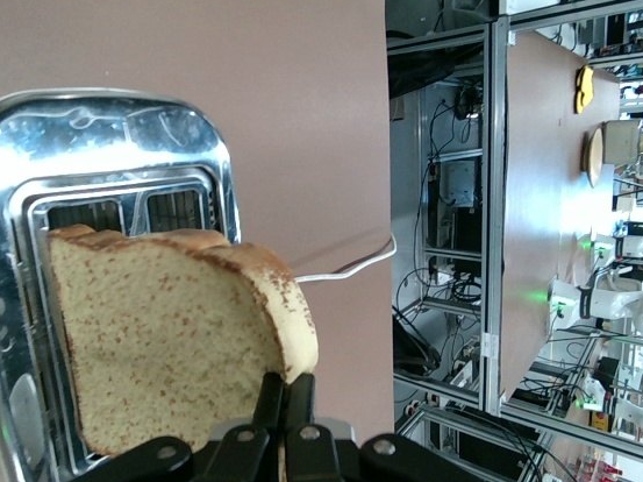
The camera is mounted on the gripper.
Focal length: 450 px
Question: Compute the depth of the brown wholegrain bread slice at 169,342 in camera coordinates. (in centimeters)
Answer: 18.0 cm

Question: Along the camera's optical axis, how much farther is the spot at 492,232 than the spot at 105,148 (centimeters)?
Answer: 108.6 cm

Question: Give the depth of the spot at 173,388 relative to the camera. (in centimeters)
Answer: 18.3 cm

Question: Straight-line distance, the brown wholegrain bread slice at 169,342 to the spot at 173,388 (centimeters)?
Answer: 2.0 cm

Question: How far into the scene is the spot at 597,439, counting from the camera (centimeters)?
Answer: 130.4 cm

